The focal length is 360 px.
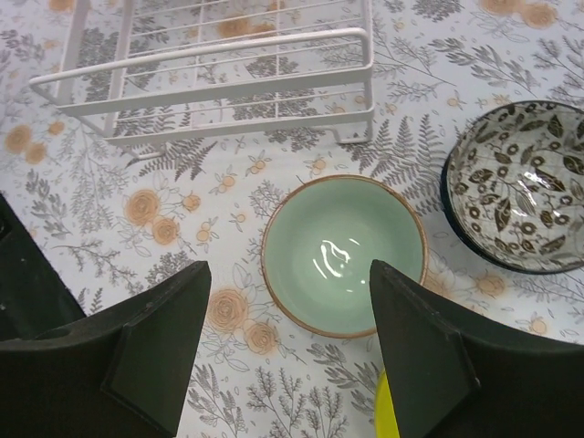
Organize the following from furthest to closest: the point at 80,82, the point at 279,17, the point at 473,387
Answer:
the point at 80,82 > the point at 279,17 > the point at 473,387

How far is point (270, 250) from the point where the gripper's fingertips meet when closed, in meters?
0.126

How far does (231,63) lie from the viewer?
40.7 centimetres

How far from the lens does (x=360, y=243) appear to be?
29.1 cm

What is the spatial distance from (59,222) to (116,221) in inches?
2.87

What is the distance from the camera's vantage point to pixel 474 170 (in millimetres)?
282

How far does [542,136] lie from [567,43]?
14.3cm

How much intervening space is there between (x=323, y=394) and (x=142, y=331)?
246 millimetres

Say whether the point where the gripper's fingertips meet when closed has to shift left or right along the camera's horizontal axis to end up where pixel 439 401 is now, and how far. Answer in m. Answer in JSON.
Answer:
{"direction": "right", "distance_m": 0.034}

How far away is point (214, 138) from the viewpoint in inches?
15.08

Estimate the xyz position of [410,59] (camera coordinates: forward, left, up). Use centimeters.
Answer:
(36.1, -11.9, 16.6)

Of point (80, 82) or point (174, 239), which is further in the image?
point (80, 82)

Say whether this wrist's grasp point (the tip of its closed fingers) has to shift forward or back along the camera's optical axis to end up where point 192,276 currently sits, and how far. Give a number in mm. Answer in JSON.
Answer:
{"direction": "back", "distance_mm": 25}

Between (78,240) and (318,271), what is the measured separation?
26.8 centimetres

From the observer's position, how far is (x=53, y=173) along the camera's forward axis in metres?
0.416

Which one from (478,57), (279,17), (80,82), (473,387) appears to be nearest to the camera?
(473,387)

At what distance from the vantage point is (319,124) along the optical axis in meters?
0.309

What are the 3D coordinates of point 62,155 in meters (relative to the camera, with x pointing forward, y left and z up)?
(0.421, 0.273, 0.080)

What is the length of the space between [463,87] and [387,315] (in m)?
0.302

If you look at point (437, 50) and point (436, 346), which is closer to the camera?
point (436, 346)

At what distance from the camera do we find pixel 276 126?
32.2cm

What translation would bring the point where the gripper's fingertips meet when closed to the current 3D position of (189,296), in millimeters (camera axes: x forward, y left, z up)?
(-29, 33, -5)

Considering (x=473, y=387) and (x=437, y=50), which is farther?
(x=437, y=50)

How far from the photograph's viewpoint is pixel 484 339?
6.9 centimetres

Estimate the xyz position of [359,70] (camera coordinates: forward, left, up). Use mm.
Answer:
(242, -45, 103)

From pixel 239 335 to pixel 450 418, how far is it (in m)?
0.266

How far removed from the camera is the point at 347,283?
0.945ft
